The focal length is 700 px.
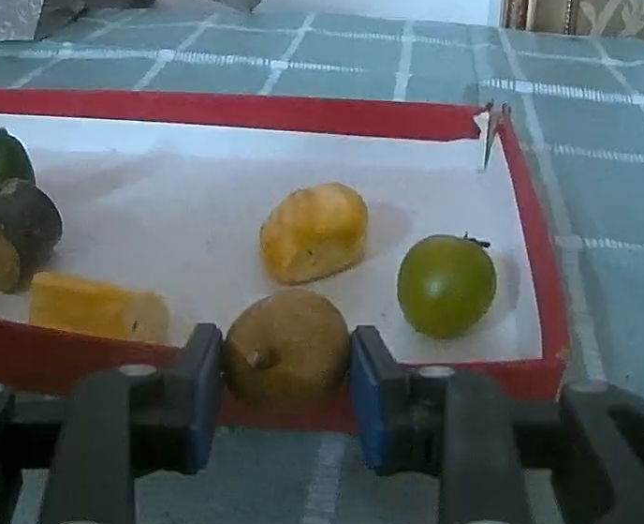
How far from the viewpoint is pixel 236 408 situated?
210 millimetres

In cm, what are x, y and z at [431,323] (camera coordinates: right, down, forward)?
(3.8, 2.2, 24.3)

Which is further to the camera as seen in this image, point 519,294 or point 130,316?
point 519,294

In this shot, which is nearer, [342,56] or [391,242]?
[391,242]

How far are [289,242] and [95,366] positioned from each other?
3.82 inches

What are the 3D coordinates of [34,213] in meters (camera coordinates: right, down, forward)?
(-0.114, -0.017, 0.261)

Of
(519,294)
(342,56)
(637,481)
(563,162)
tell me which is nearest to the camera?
(637,481)

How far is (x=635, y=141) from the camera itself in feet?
1.352

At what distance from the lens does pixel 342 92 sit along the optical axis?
46.6cm

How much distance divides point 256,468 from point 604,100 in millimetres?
393

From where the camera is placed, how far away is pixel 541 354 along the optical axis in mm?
220

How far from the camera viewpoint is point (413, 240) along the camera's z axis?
1.003 ft

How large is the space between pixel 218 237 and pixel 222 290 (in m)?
0.038

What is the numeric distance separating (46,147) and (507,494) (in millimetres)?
358

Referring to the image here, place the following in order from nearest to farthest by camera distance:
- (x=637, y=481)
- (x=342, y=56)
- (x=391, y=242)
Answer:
(x=637, y=481) → (x=391, y=242) → (x=342, y=56)

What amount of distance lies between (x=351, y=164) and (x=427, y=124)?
4.5 cm

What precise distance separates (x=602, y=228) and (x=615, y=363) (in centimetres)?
10.0

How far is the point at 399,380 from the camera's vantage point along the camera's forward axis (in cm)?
10.8

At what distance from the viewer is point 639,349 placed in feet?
0.815

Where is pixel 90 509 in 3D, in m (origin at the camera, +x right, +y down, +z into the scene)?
(-0.023, 0.025, 0.065)

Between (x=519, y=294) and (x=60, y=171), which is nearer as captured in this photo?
(x=519, y=294)

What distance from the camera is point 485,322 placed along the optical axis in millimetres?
257

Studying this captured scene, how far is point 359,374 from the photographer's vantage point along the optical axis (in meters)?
0.125
